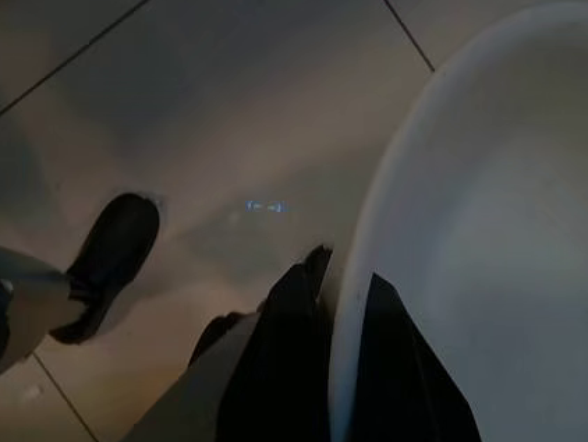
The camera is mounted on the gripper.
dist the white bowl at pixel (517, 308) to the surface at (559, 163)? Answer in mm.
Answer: My estimate is 36 millimeters.
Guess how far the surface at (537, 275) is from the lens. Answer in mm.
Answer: Close to 140 millimeters.
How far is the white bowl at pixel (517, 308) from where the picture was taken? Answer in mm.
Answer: 137 millimeters or so.
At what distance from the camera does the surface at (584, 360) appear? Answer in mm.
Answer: Close to 147 millimeters.
